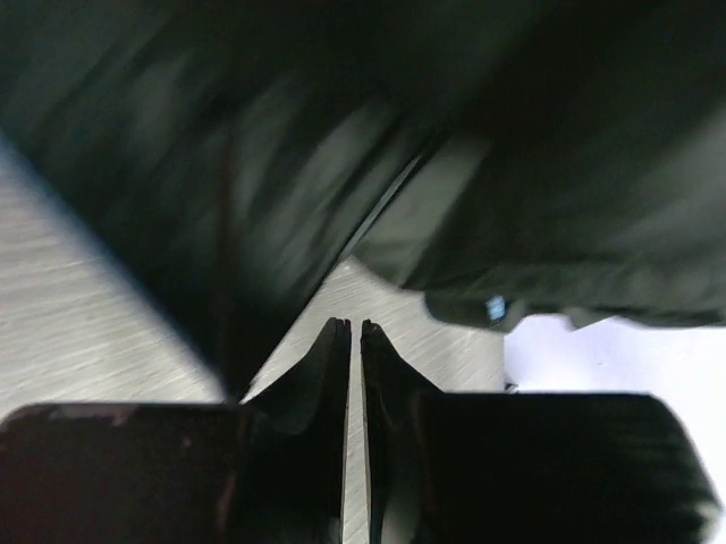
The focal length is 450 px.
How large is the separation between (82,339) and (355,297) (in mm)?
227

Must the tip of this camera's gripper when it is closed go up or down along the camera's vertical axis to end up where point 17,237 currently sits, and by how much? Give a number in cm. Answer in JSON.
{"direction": "up", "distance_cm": 3.6}

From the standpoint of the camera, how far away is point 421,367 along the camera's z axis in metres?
0.516

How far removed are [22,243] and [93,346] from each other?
0.205 feet

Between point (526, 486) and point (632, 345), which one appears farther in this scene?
point (632, 345)

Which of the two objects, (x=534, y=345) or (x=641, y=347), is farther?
(x=534, y=345)

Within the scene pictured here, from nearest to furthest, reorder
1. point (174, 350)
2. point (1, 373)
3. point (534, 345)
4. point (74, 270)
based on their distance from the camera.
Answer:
point (1, 373)
point (74, 270)
point (174, 350)
point (534, 345)

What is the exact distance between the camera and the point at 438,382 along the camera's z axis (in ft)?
1.811

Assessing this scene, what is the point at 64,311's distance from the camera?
0.735ft

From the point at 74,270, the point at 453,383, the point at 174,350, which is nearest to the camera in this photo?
the point at 74,270

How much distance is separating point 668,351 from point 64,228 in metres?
0.719

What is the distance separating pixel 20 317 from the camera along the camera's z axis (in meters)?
0.210

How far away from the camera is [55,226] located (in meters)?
0.218

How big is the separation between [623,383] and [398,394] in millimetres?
721

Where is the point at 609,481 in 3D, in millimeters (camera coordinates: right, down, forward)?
(17, 14, 31)

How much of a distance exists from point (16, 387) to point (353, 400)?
268 millimetres

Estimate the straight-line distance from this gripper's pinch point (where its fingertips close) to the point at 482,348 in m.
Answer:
0.543

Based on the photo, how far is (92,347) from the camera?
23.6cm

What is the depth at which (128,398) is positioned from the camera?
0.253m

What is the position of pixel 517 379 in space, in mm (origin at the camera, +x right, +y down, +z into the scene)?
(271, 185, 784)

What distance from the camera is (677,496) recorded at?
0.030 m

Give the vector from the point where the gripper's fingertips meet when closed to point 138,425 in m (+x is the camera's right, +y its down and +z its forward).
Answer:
(-0.013, -0.007, -0.117)

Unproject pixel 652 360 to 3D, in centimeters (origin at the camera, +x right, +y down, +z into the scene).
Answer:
(41.8, 12.5, 63.9)

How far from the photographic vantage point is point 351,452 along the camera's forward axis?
1.386 feet

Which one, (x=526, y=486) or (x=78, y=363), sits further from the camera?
(x=78, y=363)

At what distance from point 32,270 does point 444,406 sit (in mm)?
243

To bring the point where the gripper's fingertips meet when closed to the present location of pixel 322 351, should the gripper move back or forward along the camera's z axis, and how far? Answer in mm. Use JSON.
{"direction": "back", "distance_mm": 40}
